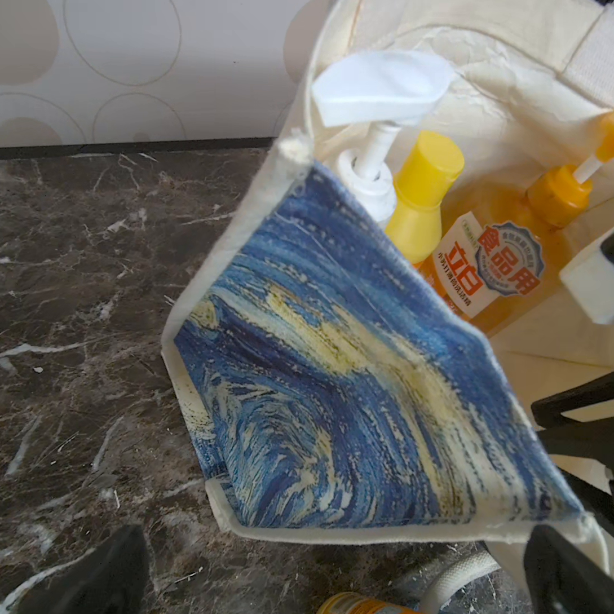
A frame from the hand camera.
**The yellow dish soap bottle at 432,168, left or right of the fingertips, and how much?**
5 centimetres to the right

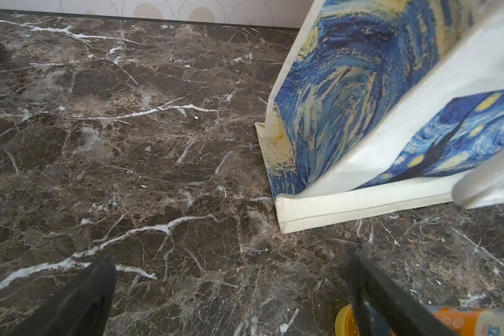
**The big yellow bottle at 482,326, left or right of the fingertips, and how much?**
14 centimetres to the right

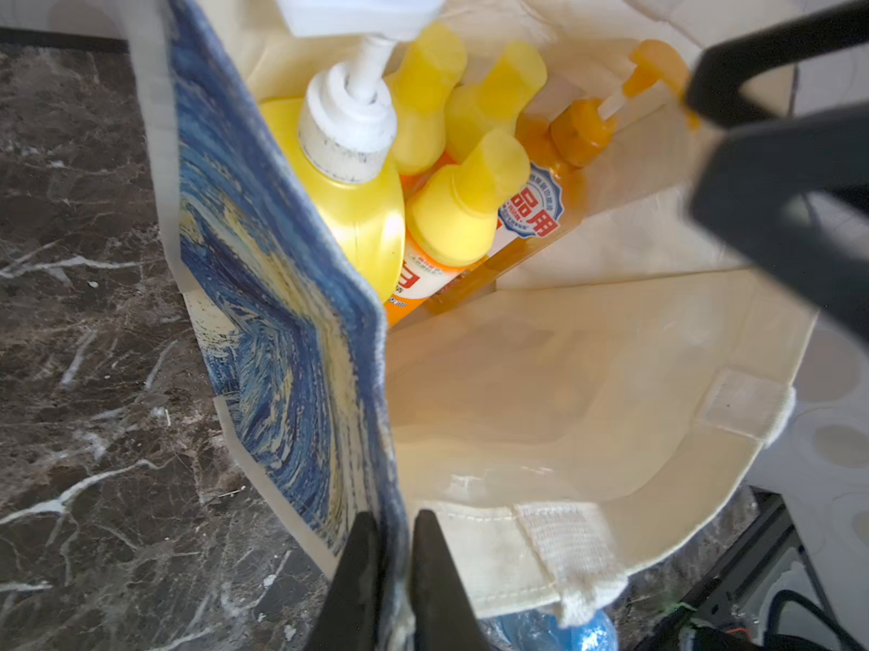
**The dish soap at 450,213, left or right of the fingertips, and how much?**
3 centimetres to the right

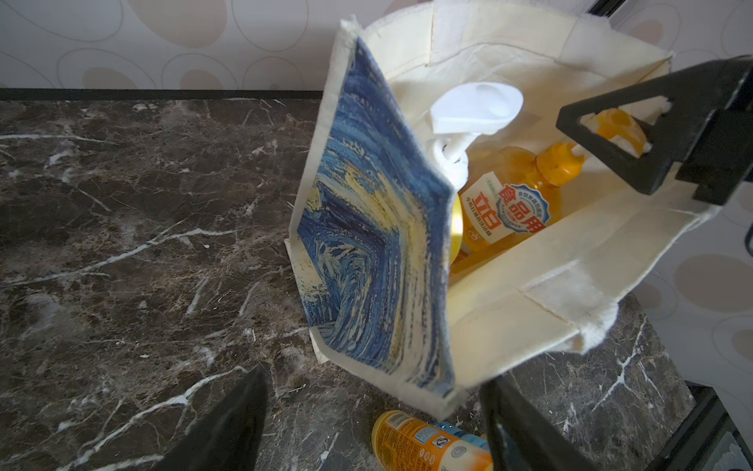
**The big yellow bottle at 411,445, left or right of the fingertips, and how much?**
3 centimetres to the right

